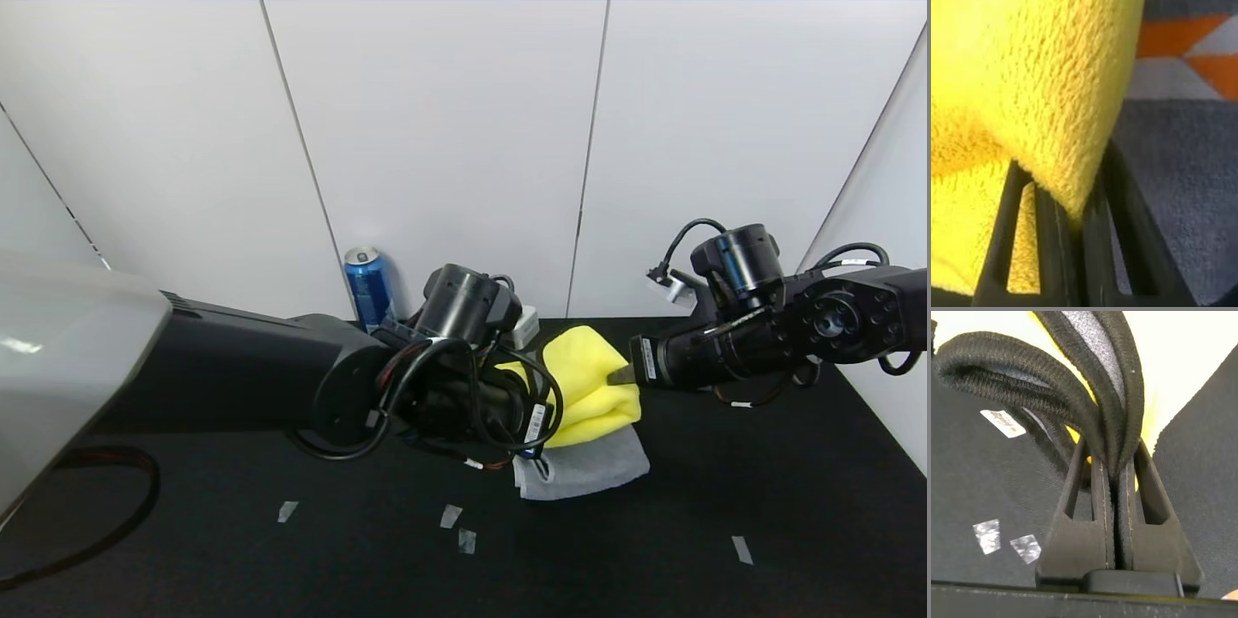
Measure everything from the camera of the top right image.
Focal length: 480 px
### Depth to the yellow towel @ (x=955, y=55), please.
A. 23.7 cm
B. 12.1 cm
B.

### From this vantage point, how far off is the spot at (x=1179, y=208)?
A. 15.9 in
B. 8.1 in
B.

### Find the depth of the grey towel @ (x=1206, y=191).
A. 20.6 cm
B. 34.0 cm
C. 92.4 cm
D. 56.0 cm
A.

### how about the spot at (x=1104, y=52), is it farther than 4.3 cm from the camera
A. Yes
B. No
A.

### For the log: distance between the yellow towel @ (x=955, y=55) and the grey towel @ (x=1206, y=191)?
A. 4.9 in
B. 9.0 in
A.

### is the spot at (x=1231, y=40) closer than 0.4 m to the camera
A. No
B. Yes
B.

